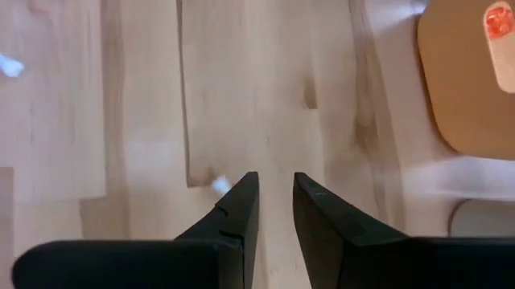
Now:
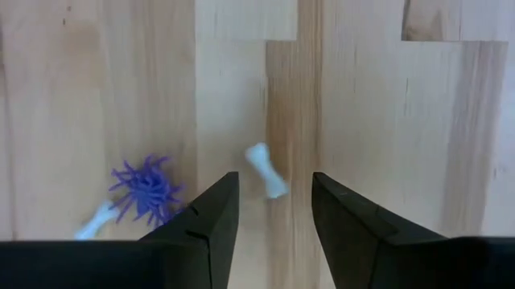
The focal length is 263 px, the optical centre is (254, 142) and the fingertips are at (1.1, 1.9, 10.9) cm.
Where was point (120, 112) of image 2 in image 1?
out of view
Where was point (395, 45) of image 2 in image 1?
[183, 191]
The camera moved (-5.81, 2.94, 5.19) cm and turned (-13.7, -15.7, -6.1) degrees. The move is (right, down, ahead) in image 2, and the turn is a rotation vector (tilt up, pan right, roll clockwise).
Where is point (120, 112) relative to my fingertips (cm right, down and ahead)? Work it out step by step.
Same point in image 1: out of view, so can't triangulate
Estimated depth ≈ 11.8 cm
Right of the camera = (x - centre x) * depth / focal length = (120 - 254) * 11.8 / 263 = -6.0 cm
Down from the camera = (y - centre y) * depth / focal length = (112 - 142) * 11.8 / 263 = -1.3 cm
From the fingertips = (right, down, depth) - fingertips = (-6.0, -1.3, 11.8) - (1.1, 1.9, 10.9) = (-7.1, -3.2, 0.9) cm
Between the fingers? no
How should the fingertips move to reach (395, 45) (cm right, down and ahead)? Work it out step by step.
Same point in image 1: (183, 191)
Lens distortion: small
Corrected for the turn = (183, 191) rotated by (13.7, 15.7, 6.1) degrees = (256, 123)
Disparity in x = 256 - 395 = -139 px
Pixels from centre = 256 - 254 = 2 px
Depth = (focal length * move right - pixels from centre * move ahead) / disparity = (263 * (-5.81) - 2 * 5.19) / (-139) = (-1528.03 - 10.38) / (-139) = -1538.41 / (-139) = 11.1 cm
Right of the camera = (x - centre x) * depth / focal length = (395 - 254) * 11.1 / 263 = 6.0 cm
Down from the camera = (y - centre y) * depth / focal length = (45 - 142) * 11.1 / 263 = -4.1 cm
From the fingertips = (right, down, depth) - fingertips = (6.0, -4.1, 11.1) - (1.1, 1.9, 10.9) = (4.9, -6.0, 0.2) cm
Between the fingers? no
